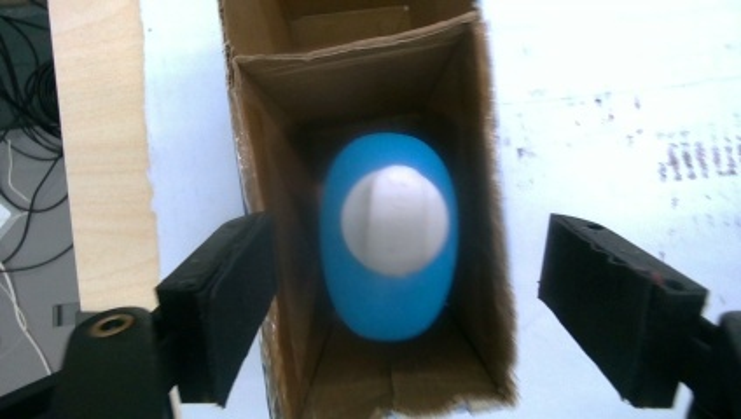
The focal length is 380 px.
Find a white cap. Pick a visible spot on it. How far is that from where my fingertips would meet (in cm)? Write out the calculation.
Where the fingertips would meet: at (403, 235), depth ≈ 11.4 cm
White cap: at (394, 210), depth ≈ 11.2 cm
Forward = object depth − fingertip depth = 11.2 − 11.4 = -0.2 cm
Right of the fingertips ≈ -0.3 cm
Down from the fingertips ≈ -0.7 cm
Straight-line distance = √(forward² + right² + down²) = √((-0.2)² + (-0.3)² + (-0.7)²) = 0.8 cm
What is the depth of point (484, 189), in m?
0.153
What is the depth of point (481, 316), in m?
0.169
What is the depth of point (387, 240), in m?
0.114
